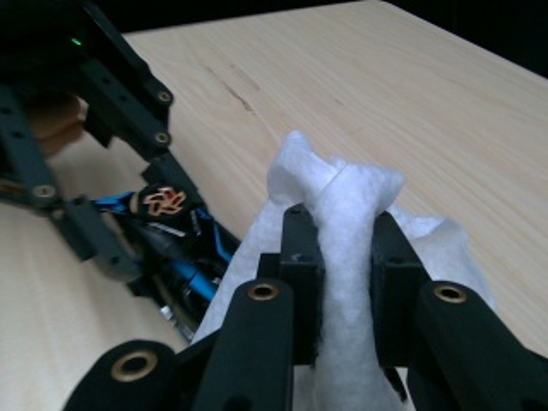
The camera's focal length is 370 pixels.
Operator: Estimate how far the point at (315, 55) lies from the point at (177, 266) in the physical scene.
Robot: About 33.9 cm apart.
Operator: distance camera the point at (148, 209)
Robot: Approximately 15.8 cm.
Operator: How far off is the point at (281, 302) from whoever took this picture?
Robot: Around 6.2 cm.
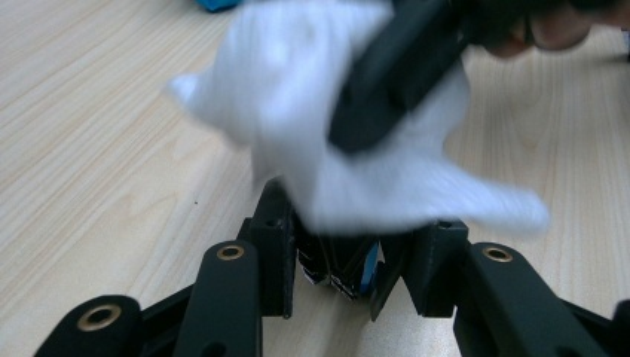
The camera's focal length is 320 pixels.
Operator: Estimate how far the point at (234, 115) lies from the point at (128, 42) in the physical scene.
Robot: About 22.4 cm apart.
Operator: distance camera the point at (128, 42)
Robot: Approximately 23.6 cm.
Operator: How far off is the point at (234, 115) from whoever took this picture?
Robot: Around 6.9 cm.
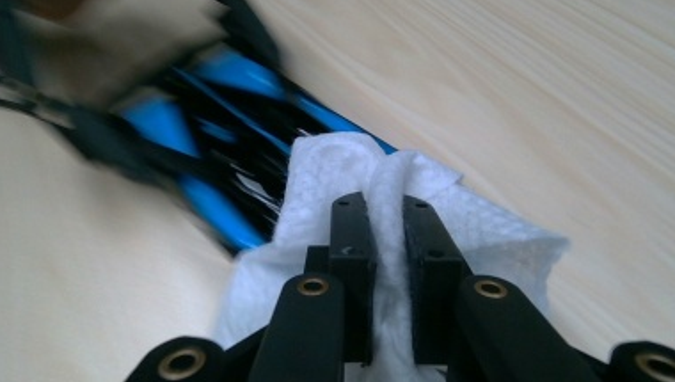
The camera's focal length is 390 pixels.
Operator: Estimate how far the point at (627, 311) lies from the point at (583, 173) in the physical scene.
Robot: About 5.6 cm apart.
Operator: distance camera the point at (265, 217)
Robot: Approximately 12.3 cm.
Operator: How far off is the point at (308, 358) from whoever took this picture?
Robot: Around 5.2 cm.
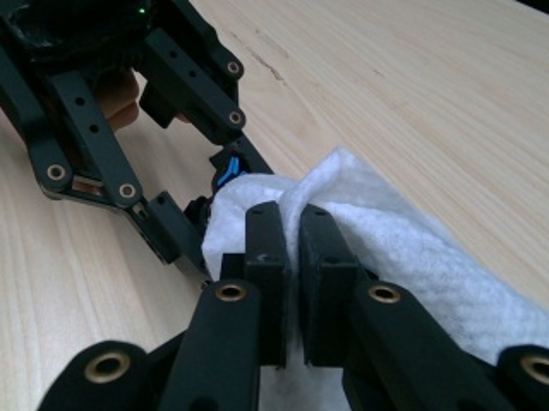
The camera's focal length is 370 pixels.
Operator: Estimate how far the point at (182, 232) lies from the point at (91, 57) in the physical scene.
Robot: About 7.0 cm apart.
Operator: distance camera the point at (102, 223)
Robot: Approximately 19.5 cm.
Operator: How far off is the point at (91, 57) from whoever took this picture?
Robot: Around 12.7 cm.
